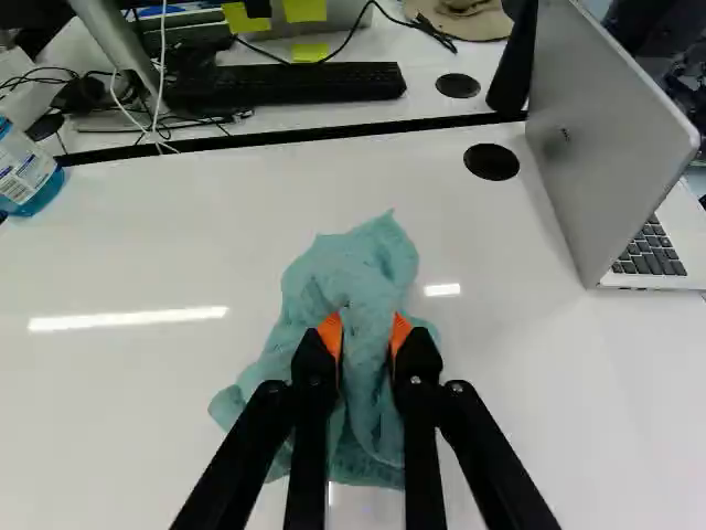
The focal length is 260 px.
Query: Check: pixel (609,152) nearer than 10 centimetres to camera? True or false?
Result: False
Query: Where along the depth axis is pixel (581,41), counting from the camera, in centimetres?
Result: 23.3 centimetres
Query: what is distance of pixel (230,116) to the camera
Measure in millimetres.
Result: 467 millimetres
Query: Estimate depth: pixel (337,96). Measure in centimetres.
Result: 49.4 centimetres
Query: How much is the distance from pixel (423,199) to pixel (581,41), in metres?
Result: 0.219 metres
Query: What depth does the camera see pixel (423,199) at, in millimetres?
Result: 391 millimetres
